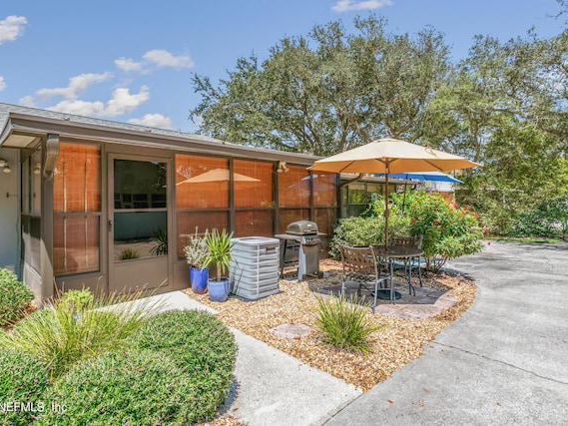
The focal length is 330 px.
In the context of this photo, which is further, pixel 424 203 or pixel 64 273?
pixel 424 203

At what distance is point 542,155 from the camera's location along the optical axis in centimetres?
1503

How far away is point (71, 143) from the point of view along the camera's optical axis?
14.3 ft

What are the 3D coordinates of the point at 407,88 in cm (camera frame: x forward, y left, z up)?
(1533, -565, 571)

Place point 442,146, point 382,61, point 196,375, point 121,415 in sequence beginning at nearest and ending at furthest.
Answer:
point 121,415, point 196,375, point 382,61, point 442,146

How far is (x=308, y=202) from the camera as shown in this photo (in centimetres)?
772

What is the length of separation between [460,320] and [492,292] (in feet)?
5.89

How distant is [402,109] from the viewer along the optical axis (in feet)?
53.4

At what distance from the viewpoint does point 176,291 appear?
537cm

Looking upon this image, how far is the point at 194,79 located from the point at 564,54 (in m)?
15.8

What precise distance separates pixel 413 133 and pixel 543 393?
646 inches

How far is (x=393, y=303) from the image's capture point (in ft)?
15.9

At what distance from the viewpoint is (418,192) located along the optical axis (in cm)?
752

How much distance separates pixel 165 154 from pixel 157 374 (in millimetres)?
3920

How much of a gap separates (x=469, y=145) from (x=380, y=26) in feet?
26.3

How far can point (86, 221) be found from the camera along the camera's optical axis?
14.9ft

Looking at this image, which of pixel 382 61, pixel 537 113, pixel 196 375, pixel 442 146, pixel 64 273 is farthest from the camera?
pixel 442 146

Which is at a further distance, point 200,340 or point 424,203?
point 424,203

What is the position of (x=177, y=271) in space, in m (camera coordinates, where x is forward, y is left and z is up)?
(5.41, 1.75, -0.97)

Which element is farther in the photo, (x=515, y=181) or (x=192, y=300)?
(x=515, y=181)

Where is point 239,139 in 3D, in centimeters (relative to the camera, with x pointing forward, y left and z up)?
(1714, 234, 382)

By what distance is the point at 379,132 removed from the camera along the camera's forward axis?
60.1 feet

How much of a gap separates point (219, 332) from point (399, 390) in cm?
151
